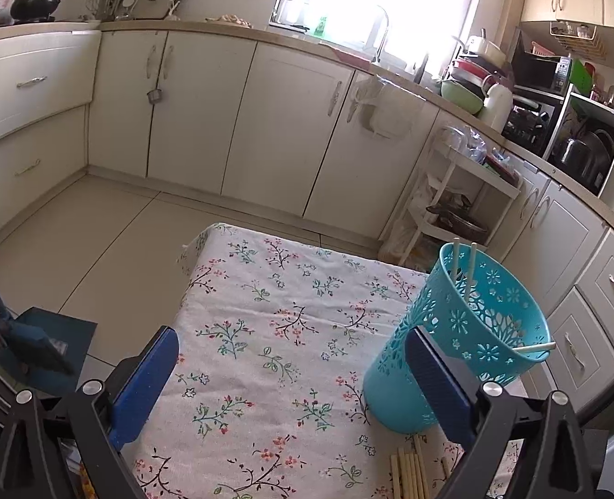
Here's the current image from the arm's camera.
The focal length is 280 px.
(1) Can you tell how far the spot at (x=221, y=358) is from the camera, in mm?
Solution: Roughly 236 mm from the viewpoint.
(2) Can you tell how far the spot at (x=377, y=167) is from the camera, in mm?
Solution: Roughly 1078 mm from the viewpoint.
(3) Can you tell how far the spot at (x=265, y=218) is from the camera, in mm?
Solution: Roughly 1231 mm from the viewpoint.
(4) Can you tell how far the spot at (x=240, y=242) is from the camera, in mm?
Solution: Roughly 373 mm from the viewpoint.
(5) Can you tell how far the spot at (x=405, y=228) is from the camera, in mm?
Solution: Roughly 1063 mm from the viewpoint.
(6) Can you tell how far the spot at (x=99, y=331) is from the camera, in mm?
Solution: Roughly 578 mm from the viewpoint.
